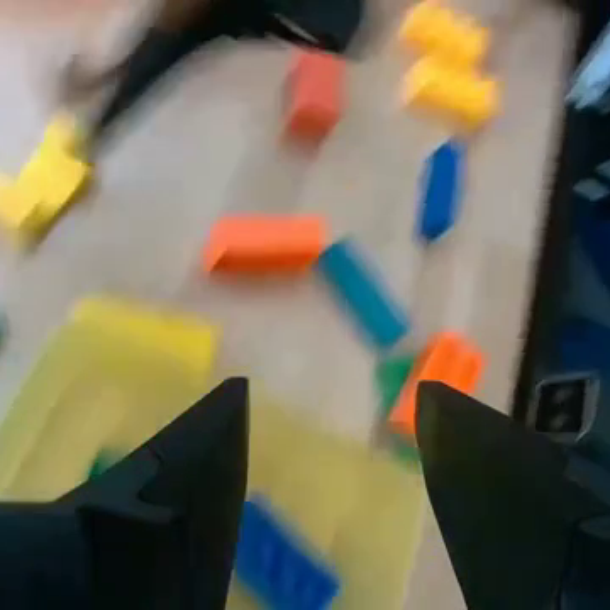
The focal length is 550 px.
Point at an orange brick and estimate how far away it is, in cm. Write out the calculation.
Pixel: (316, 82)
Edge pixels: (291, 95), (343, 98)
Size in the image = √((343 − 291)² + (98 − 95)²) = 52 px
Actual size ≈ 3.6 cm
Depth = focal length × actual size ÷ size in the image = 550 × 3.6 ÷ 52 = 38.1 cm
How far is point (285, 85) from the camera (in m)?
0.394
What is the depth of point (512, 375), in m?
0.382
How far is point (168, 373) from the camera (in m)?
0.300
